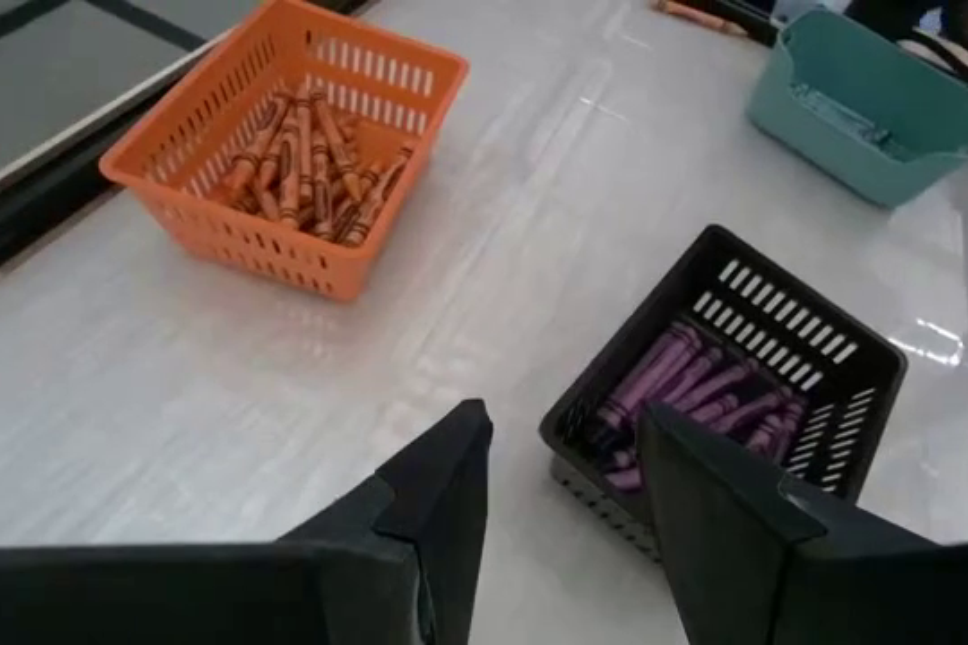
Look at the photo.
Operator: How far must I translate sideways so my jaws align with the orange basket at pixel (x=389, y=79)?
Robot: left 8.0 centimeters
Operator: Tell me the along-axis distance from the gripper's tips to the orange basket at pixel (x=389, y=79).
Robot: 26.4 centimeters
Operator: Please say distance from gripper finger tip until the black basket at pixel (x=748, y=303).
Robot: 23.0 centimeters
